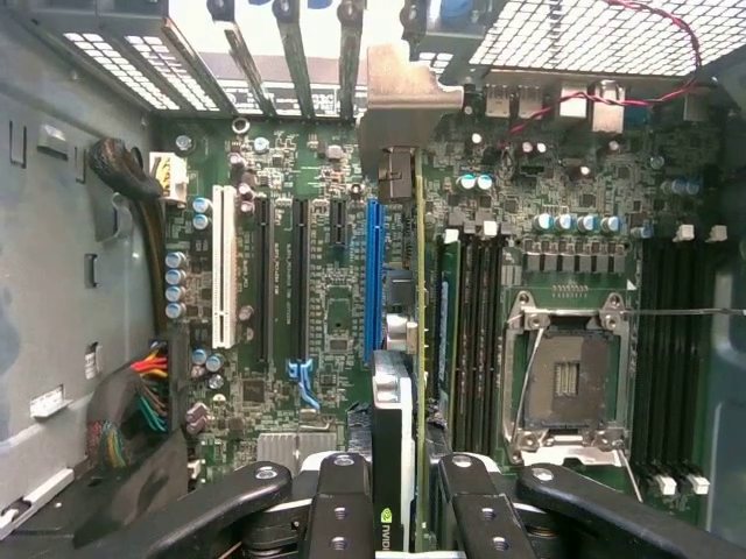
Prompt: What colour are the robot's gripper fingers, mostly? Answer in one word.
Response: Black

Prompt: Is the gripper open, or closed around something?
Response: Closed around a card

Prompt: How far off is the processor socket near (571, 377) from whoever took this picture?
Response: Depth: 27.2 cm.

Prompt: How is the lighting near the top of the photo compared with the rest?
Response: The top is very bright and partly washed out, while the rest is more evenly lit.

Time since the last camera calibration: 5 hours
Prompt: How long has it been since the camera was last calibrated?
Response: 5 hours

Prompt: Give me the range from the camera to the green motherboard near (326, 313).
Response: The camera is 26.0 cm from the green motherboard near (326, 313).

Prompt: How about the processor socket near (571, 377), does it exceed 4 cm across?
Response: yes

